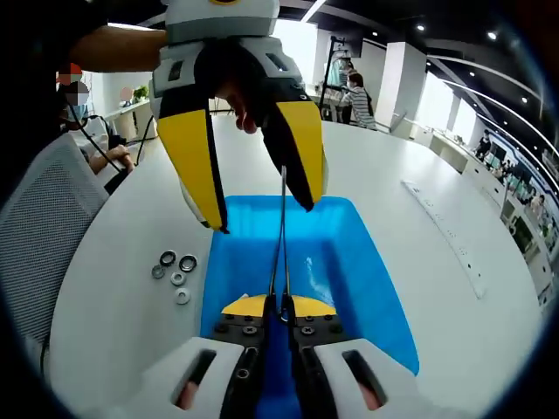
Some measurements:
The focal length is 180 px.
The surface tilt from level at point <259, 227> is 83°.
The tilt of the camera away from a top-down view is 50°.
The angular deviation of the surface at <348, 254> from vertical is 9°.
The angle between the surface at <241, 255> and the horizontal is 4°.
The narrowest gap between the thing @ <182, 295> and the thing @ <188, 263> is 20 mm.
